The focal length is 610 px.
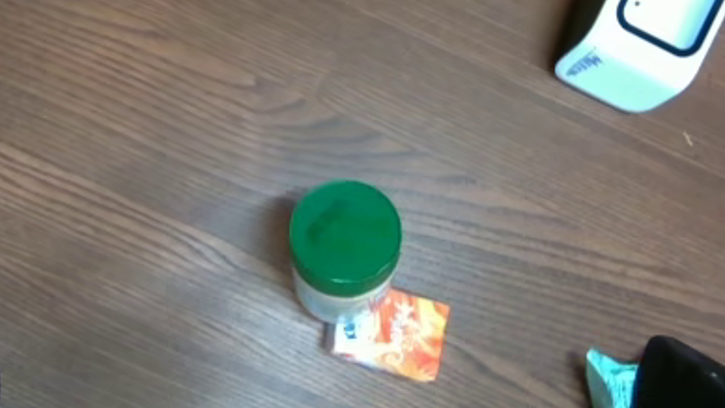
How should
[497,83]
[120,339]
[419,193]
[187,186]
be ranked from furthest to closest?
1. [497,83]
2. [419,193]
3. [187,186]
4. [120,339]

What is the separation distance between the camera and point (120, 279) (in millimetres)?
398

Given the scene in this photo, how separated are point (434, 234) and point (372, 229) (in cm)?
12.0

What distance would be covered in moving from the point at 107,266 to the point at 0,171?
98 mm

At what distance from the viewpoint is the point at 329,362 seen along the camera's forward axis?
431mm

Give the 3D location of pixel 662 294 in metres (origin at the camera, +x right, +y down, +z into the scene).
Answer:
(0.234, 0.070, 0.516)

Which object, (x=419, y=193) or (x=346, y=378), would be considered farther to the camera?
(x=419, y=193)

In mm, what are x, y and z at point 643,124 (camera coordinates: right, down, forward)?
(235, -68, 539)

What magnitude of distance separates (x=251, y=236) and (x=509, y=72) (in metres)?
0.25

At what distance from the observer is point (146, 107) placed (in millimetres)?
420

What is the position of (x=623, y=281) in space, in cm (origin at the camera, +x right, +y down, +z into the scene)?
(20.2, 5.9, 50.8)

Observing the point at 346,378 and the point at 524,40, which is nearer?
the point at 346,378

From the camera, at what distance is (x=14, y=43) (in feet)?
1.31

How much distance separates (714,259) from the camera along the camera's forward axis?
536 millimetres

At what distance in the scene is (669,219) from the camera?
53.0cm

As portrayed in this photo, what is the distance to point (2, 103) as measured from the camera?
391 millimetres

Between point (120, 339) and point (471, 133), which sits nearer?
point (120, 339)

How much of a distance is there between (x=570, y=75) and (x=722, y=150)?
0.16m

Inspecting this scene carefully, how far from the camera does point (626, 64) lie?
47.5 centimetres

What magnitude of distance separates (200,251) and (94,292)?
0.07 metres

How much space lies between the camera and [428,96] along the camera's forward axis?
486 mm

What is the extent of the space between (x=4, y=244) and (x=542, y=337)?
39.0 cm

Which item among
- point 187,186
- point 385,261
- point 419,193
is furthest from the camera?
point 419,193
